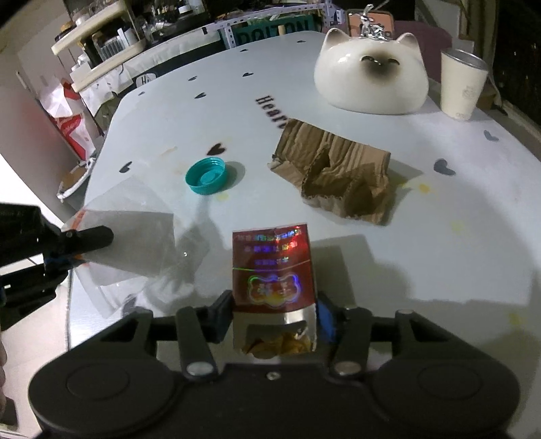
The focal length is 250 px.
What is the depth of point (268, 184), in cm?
25.7
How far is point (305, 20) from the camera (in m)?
0.682
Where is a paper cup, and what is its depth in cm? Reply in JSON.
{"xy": [461, 84], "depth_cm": 22.5}
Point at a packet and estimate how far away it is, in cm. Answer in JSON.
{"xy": [274, 270], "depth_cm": 13.5}
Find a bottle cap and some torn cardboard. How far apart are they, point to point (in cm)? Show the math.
Bottle cap: pixel (206, 175), depth ≈ 27.7 cm
Torn cardboard: pixel (334, 172), depth ≈ 22.0 cm
Difference in the image plane ≈ 13.4 cm
Depth difference = 27.7 − 22.0 = 5.7 cm
Total distance = √(difference in the image plane² + depth difference²) = √(13.4² + 5.7²) = 14.6 cm
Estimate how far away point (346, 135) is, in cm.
28.3
